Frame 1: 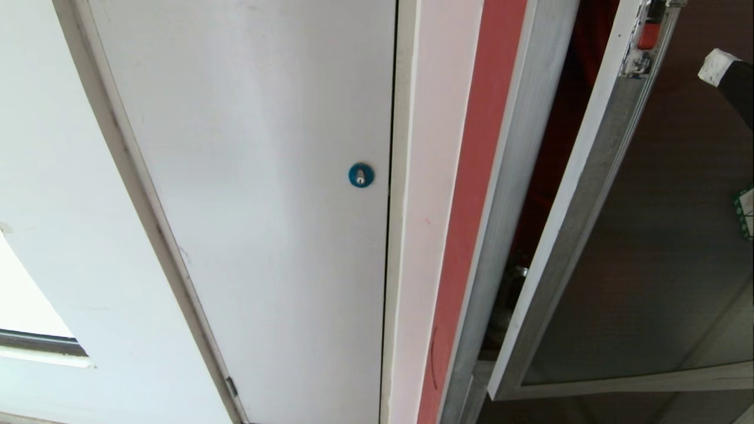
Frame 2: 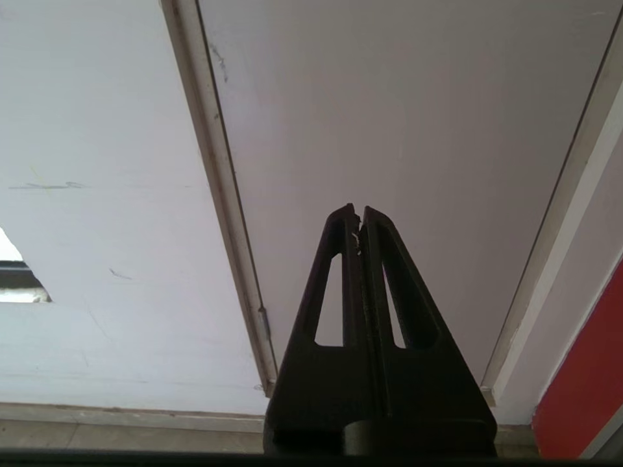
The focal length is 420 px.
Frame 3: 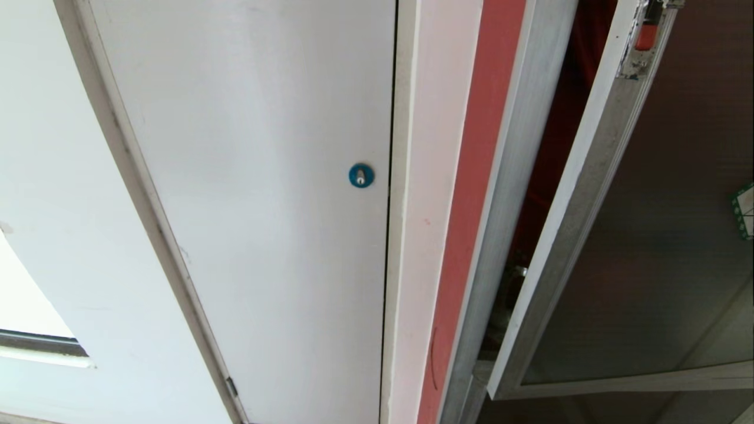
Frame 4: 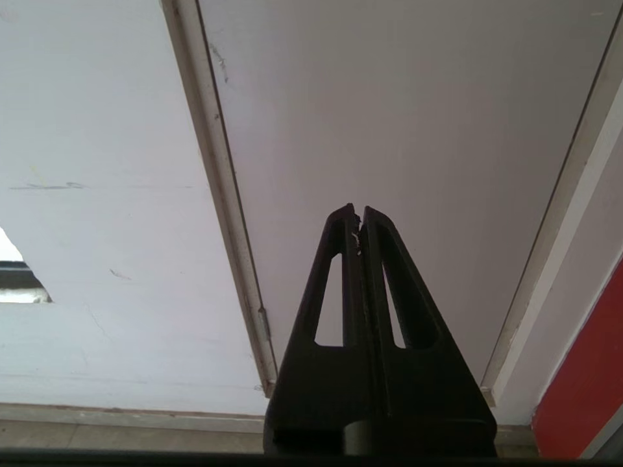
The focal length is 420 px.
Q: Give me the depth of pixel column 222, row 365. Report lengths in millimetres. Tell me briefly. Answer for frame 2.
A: Depth: 991 millimeters.
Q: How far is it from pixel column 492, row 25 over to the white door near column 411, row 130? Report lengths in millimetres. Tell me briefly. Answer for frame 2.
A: roughly 162 millimeters
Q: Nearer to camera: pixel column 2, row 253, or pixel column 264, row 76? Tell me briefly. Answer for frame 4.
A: Should be pixel column 264, row 76.
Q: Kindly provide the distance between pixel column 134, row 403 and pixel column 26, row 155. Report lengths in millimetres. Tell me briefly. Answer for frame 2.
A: Just about 769 millimeters.
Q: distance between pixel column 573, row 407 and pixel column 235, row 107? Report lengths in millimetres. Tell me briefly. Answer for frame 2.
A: approx 845 millimeters
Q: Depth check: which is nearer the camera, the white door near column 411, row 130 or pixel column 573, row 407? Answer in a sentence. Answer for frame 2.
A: I'd say the white door near column 411, row 130.
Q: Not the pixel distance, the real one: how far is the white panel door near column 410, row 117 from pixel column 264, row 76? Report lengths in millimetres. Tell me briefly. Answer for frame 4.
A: About 211 millimeters apart.
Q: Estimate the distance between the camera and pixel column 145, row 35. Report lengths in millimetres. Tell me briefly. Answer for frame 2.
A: 528 millimeters.
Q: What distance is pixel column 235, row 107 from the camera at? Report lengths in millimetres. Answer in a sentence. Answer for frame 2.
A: Its depth is about 612 millimeters.
